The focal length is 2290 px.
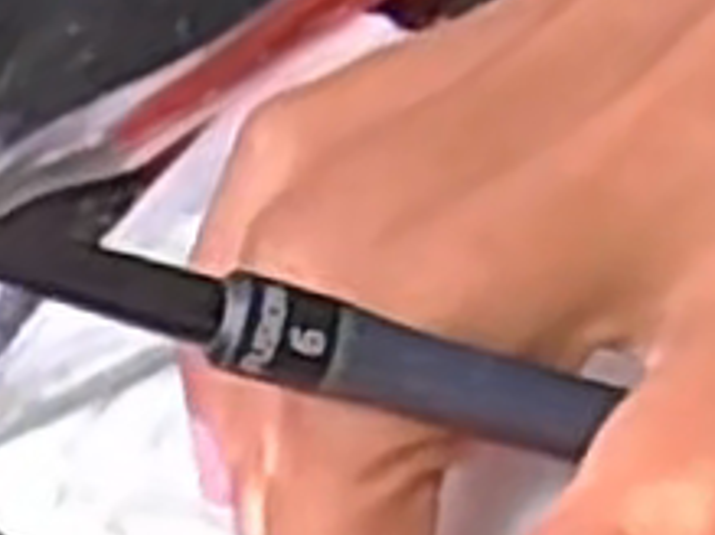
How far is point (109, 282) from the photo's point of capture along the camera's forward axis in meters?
0.192

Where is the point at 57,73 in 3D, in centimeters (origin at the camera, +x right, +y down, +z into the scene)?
(-4.9, -3.2, 37.7)

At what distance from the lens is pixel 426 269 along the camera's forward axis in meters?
0.208

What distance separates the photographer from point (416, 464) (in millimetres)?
208

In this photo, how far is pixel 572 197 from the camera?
0.689ft

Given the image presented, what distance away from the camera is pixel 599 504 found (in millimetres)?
196

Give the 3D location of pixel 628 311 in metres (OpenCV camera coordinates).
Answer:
(0.025, 0.004, 0.212)

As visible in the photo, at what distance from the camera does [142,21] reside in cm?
38.2

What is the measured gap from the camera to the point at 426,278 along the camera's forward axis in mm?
208

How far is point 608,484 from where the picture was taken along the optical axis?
0.646 feet

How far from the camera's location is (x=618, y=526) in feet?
0.639

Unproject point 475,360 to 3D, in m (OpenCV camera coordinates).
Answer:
(0.010, 0.008, 0.203)
